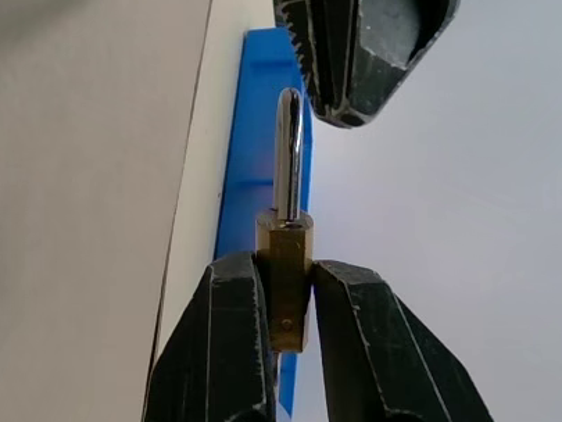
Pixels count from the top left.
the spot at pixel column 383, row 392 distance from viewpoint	0.06 m
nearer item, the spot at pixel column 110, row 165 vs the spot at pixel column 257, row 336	the spot at pixel column 257, row 336
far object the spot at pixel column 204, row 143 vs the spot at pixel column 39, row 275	the spot at pixel column 204, row 143
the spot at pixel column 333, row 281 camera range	0.09 m
